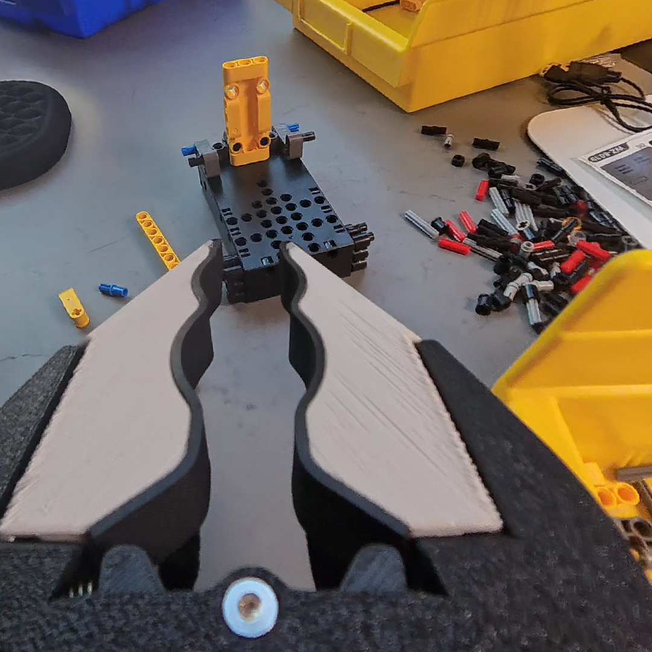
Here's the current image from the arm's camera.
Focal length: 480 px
<question>Which one is deeper in the image, pixel x=20, y=63 or pixel x=150, y=420?</question>
<answer>pixel x=20, y=63</answer>
<question>Distance of pixel x=388, y=473 from the lens? No need to be exact.</question>
<answer>approximately 7 cm</answer>
<question>How far from pixel x=359, y=544 is pixel x=388, y=473? No need to be exact.</question>
<answer>approximately 1 cm</answer>
<question>What's the range from the camera to pixel x=344, y=151? No need to be exact.</question>
<answer>approximately 32 cm</answer>
<question>How much is the distance from pixel x=344, y=151 to pixel x=20, y=63? No need to be exact.</question>
<answer>approximately 32 cm</answer>
<question>So which is further, pixel x=359, y=544 or pixel x=44, y=156?</question>
<answer>pixel x=44, y=156</answer>
<question>From this vantage point, how far off is pixel x=349, y=176? No need to be exact.</question>
<answer>approximately 31 cm</answer>
